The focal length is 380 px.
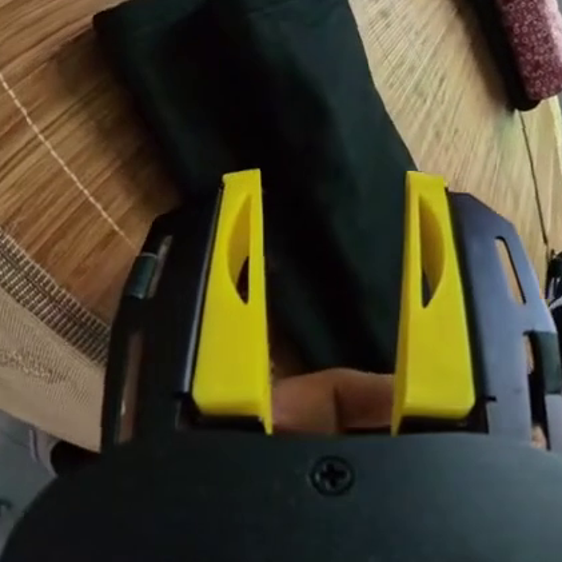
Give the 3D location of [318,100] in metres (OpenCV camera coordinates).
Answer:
(0.019, -0.096, 0.185)

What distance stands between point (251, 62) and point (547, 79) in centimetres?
73.8

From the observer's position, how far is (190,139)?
0.17m

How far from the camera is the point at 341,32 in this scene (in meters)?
0.20

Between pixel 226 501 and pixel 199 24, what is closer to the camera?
pixel 226 501

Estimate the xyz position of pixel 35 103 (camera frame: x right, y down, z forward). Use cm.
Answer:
(-10.6, -6.6, 12.9)

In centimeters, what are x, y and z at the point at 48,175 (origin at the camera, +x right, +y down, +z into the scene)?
(-10.0, -3.9, 14.1)

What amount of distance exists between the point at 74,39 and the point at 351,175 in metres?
0.17

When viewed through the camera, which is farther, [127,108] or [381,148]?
[381,148]

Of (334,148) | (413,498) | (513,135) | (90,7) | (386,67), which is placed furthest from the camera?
(513,135)

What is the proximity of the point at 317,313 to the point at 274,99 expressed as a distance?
0.439ft

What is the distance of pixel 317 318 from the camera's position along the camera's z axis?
9.61 inches

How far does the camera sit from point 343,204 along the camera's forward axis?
0.720 ft

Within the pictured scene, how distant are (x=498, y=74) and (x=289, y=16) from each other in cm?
68.7

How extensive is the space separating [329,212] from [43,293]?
15.3 cm

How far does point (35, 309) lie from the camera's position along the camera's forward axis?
0.15 meters

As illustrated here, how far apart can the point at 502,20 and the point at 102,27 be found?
2.383ft

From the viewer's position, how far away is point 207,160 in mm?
182

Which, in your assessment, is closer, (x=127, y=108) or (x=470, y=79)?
(x=127, y=108)

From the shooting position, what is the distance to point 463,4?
47.9 cm

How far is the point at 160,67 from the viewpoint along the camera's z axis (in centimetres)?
15.0

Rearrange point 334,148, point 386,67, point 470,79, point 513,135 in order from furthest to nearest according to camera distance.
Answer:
point 513,135, point 470,79, point 386,67, point 334,148

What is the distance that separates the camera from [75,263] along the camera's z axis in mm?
158
